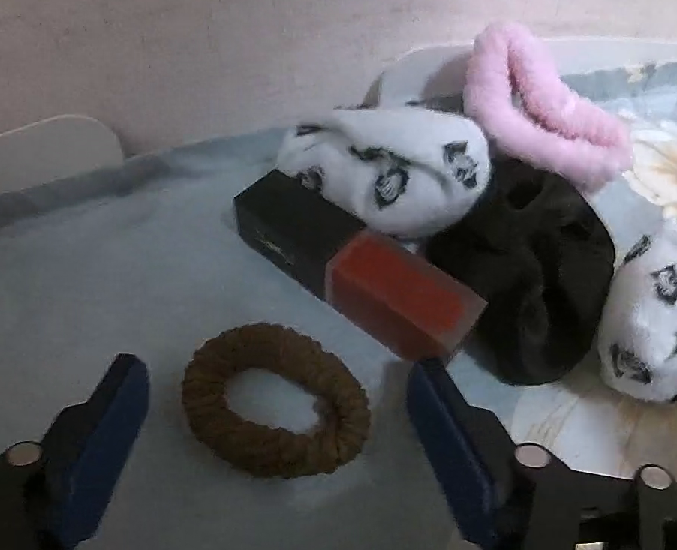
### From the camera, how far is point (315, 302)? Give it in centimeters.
13.8

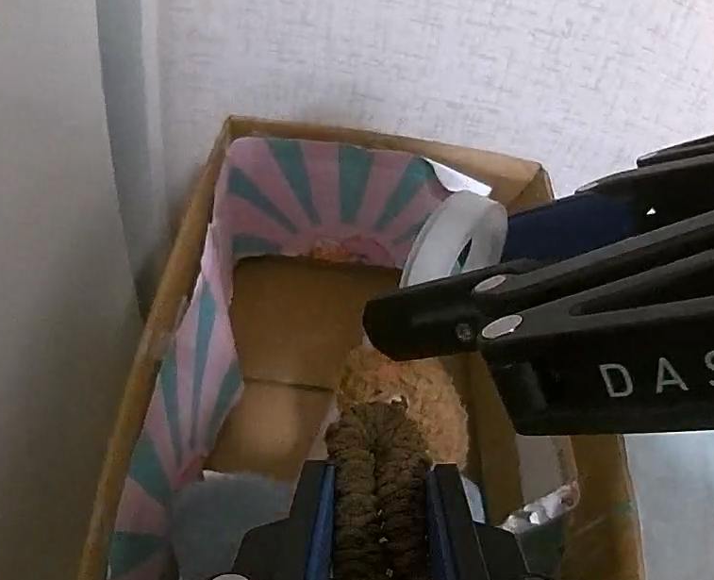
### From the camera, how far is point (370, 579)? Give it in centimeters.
10.8

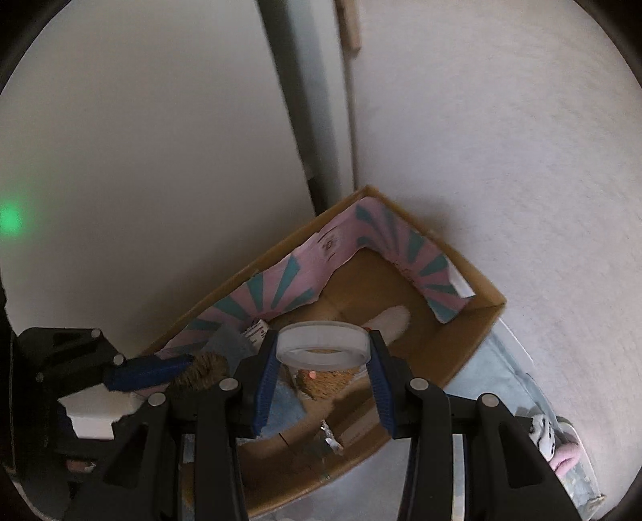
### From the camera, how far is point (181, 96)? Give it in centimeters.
11.5

